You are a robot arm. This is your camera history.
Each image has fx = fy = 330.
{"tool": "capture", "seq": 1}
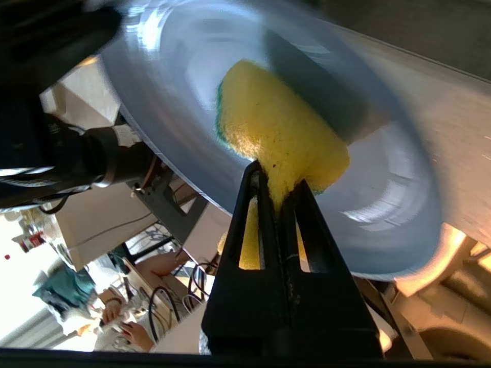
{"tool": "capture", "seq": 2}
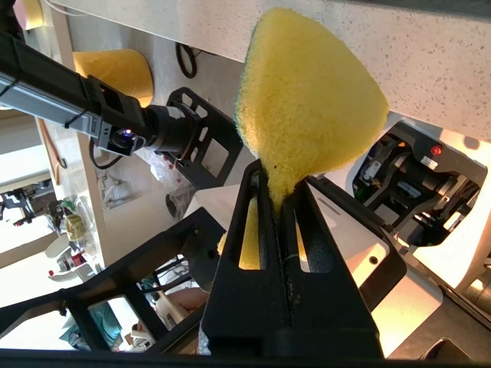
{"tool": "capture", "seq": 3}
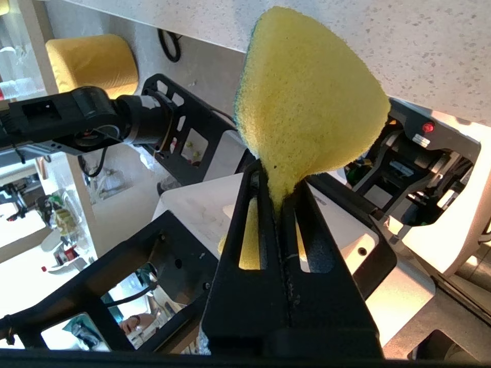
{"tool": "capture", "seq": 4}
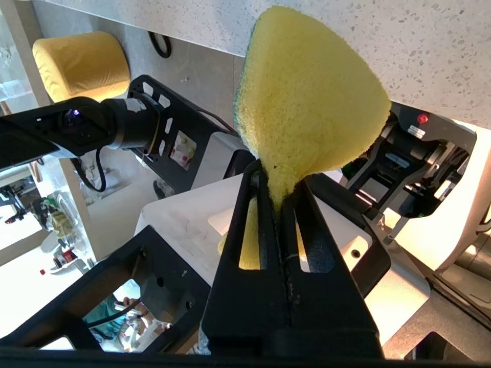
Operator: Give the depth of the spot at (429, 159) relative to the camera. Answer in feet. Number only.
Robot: 3.1
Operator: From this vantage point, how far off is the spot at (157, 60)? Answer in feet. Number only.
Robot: 6.6
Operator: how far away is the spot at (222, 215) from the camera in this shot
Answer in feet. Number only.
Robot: 1.1
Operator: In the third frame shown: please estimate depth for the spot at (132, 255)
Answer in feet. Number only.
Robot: 0.9
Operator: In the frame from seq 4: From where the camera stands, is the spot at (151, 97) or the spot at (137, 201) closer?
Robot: spot at (151, 97)
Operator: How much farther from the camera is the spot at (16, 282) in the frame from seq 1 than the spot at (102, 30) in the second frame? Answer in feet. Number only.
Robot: 2.8
